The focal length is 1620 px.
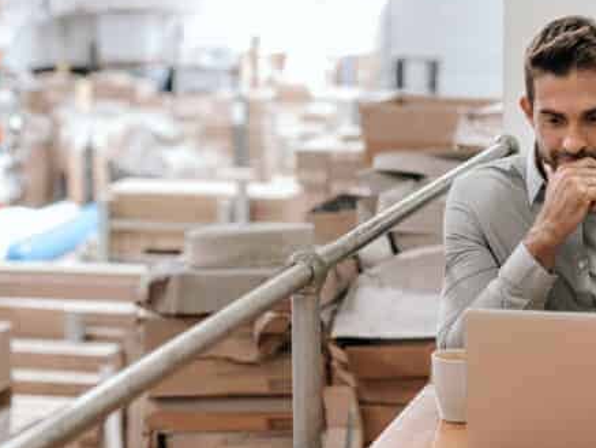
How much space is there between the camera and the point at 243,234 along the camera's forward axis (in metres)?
4.49

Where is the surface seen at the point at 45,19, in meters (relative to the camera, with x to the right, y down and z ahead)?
(-2.68, -2.17, 17.21)

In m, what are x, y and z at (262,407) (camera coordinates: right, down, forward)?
(-0.09, 0.48, 4.26)

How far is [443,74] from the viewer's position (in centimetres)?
1553

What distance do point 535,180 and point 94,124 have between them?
33.5 feet

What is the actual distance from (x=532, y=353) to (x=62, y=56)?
15521 millimetres

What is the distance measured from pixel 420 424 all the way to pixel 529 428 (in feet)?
1.02

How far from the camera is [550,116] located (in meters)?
2.73

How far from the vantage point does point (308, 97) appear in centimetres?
1272

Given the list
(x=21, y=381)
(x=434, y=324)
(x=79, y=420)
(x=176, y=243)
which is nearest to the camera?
(x=79, y=420)

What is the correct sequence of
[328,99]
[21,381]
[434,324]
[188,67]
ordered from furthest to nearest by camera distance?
[188,67] > [328,99] > [21,381] > [434,324]

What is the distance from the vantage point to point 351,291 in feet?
14.4

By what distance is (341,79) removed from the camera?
1597 centimetres

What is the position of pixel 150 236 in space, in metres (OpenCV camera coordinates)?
(-0.77, 0.07, 8.50)

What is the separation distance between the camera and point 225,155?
12324 mm

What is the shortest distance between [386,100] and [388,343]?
8.34ft

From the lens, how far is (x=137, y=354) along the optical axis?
6.20 metres

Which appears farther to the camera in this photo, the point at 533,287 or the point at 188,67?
the point at 188,67

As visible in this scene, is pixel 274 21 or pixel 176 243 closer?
pixel 176 243

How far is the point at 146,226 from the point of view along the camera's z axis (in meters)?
8.46

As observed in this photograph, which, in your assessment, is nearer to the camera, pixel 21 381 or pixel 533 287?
pixel 533 287

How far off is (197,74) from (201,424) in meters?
12.6

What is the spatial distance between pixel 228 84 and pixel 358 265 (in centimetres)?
1173
